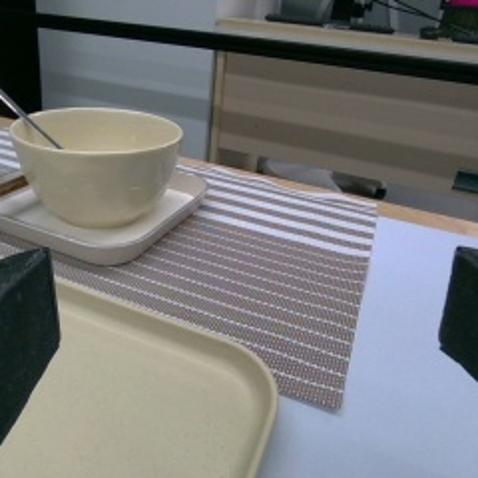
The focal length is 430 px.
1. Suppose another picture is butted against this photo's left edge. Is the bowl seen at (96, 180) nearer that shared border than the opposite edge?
Yes.
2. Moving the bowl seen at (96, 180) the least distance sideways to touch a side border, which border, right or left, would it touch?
Left.
